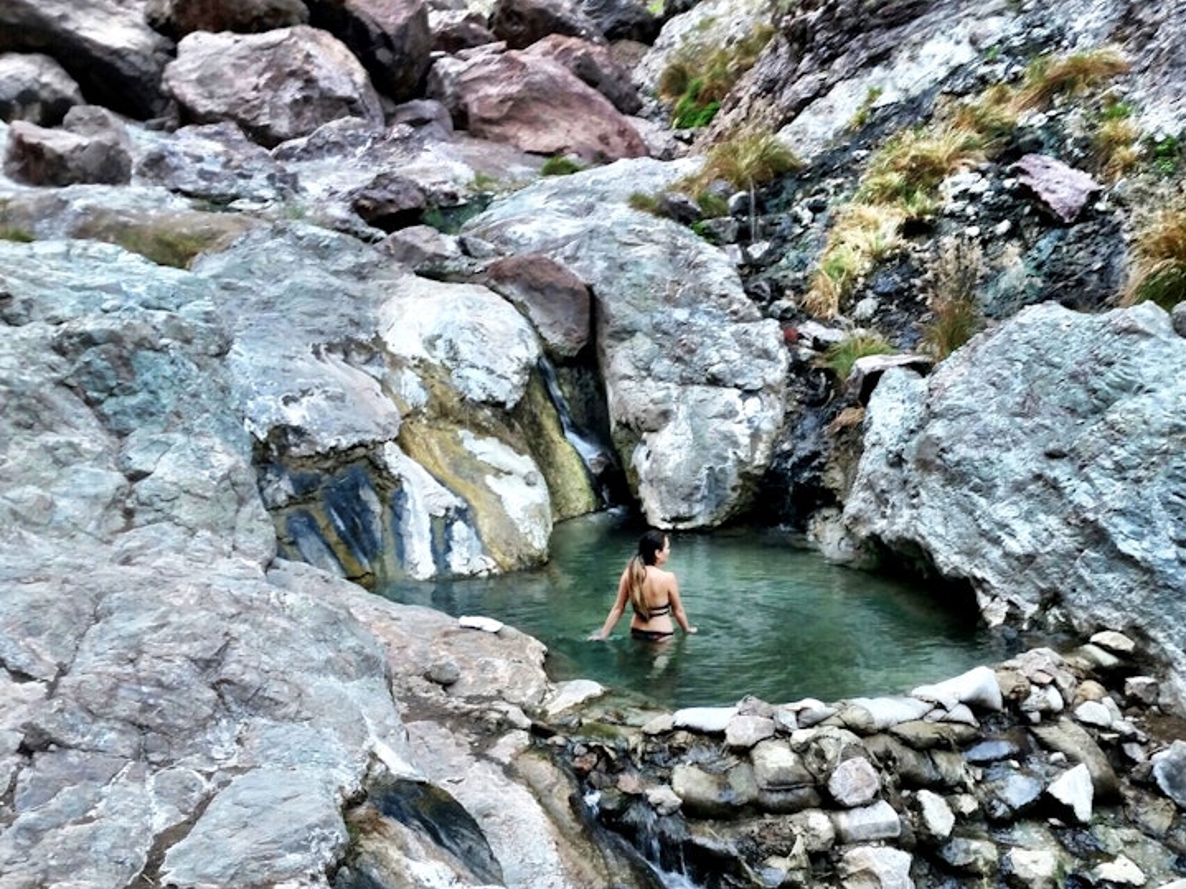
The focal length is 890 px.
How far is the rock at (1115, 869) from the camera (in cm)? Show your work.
Edge pixels: (1091, 872), (1146, 880)
Actual size ≈ 22.0 cm
Apparent size = √((1146 − 1091)² + (880 − 872)²) = 56 px
Depth = focal length × actual size ÷ apparent size = 890 × 22.0 ÷ 56 = 349.6 cm
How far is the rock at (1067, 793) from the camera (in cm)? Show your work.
Edge pixels: (1049, 782), (1090, 821)
Actual size ≈ 24.0 cm
Apparent size = √((1090 − 1049)² + (821 − 782)²) = 57 px
Depth = focal length × actual size ÷ apparent size = 890 × 24.0 ÷ 57 = 374.7 cm
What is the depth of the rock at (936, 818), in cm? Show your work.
Edge pixels: (924, 789), (946, 839)
Actual size ≈ 22.4 cm
Apparent size = √((946 − 924)² + (839 − 789)²) = 55 px
Depth = focal length × actual size ÷ apparent size = 890 × 22.4 ÷ 55 = 362.5 cm
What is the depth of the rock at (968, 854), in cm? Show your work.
Edge pixels: (938, 853), (999, 859)
Actual size ≈ 24.7 cm
Apparent size = √((999 − 938)² + (859 − 853)²) = 61 px
Depth = focal length × actual size ÷ apparent size = 890 × 24.7 ÷ 61 = 360.4 cm
